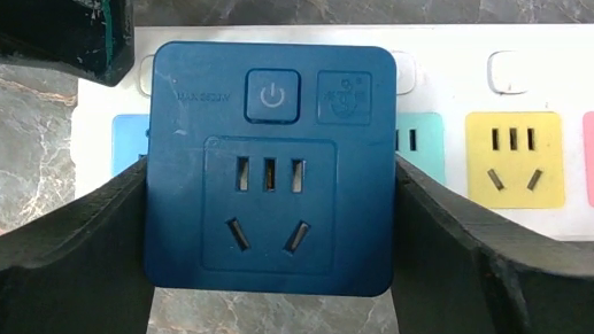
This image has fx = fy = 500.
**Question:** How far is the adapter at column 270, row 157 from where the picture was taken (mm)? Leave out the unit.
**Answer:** 116

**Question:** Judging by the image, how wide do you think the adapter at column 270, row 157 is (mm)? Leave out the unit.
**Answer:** 58

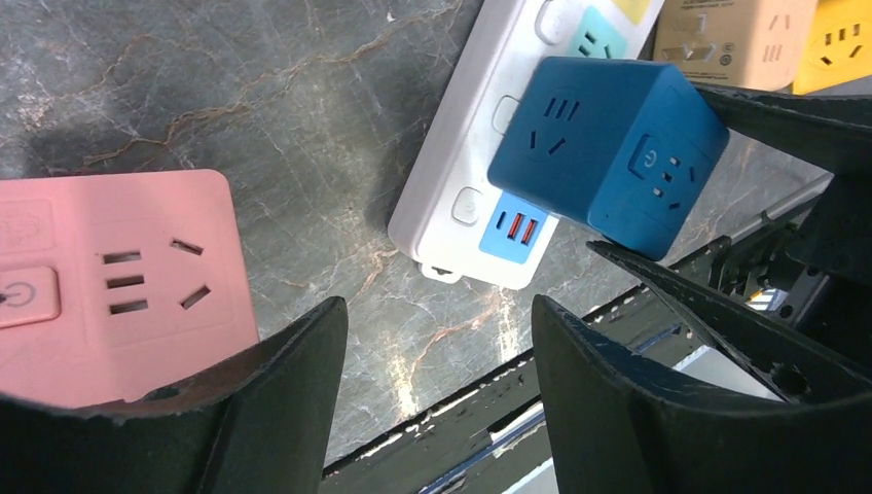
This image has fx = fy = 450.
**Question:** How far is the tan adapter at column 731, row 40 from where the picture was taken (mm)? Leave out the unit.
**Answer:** 224

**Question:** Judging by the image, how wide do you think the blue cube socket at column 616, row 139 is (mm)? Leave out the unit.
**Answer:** 79

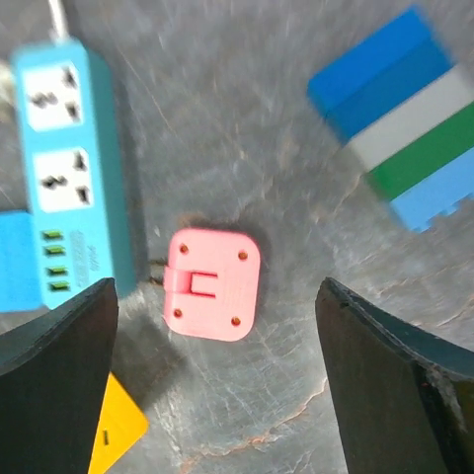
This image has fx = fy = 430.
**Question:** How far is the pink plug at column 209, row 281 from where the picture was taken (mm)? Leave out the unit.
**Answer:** 257

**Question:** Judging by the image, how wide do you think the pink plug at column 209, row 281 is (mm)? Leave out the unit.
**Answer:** 57

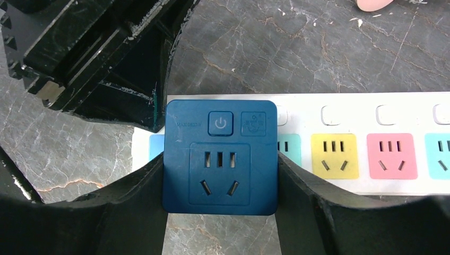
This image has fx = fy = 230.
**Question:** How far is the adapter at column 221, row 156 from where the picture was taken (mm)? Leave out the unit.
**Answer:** 119

